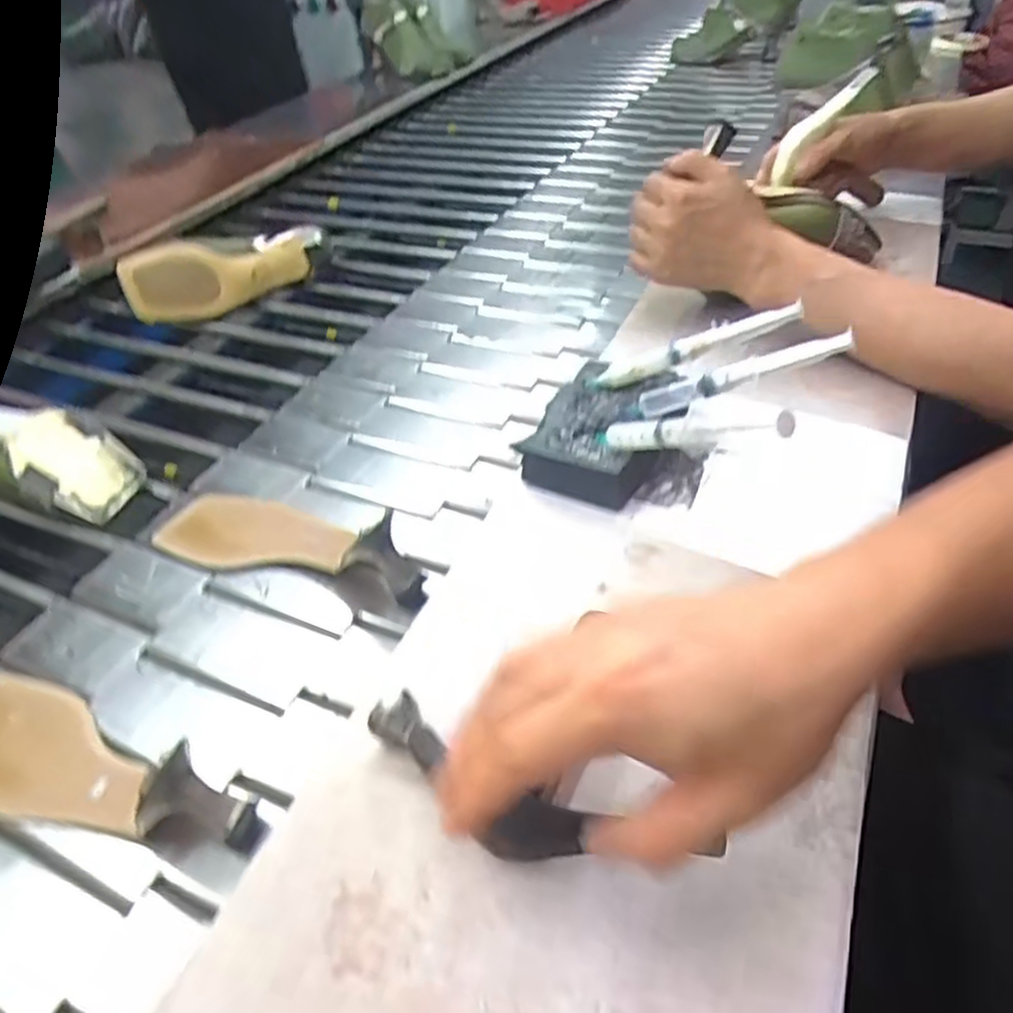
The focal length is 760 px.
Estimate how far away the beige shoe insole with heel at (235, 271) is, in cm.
90.5
